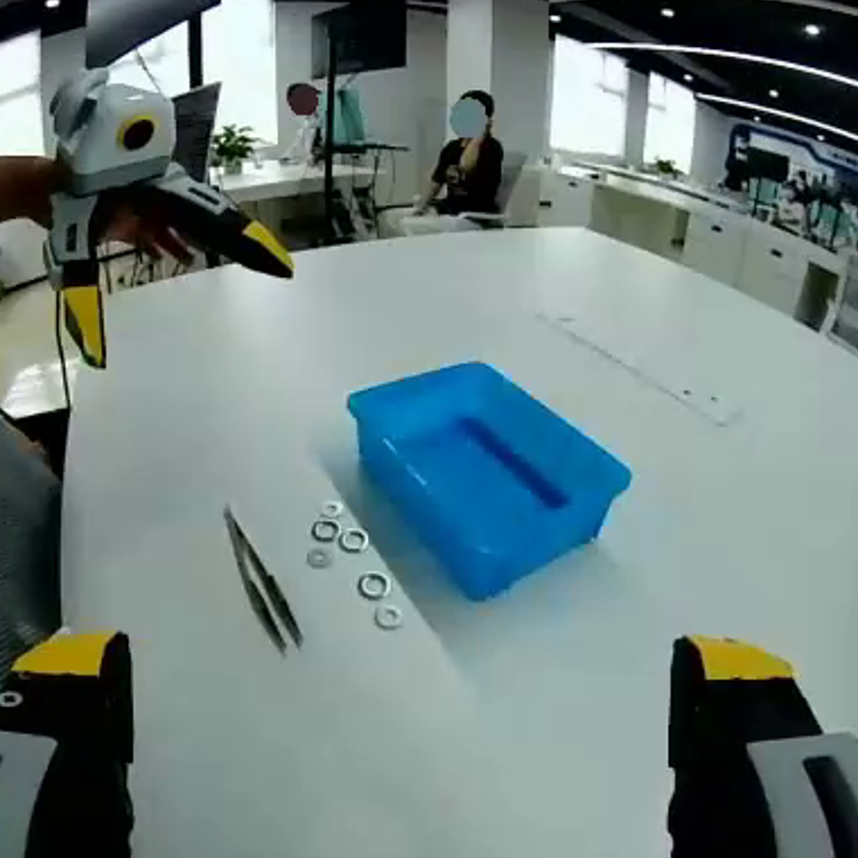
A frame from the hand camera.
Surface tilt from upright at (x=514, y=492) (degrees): 88
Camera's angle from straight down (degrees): 54
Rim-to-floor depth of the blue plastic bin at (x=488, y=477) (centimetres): 5.1
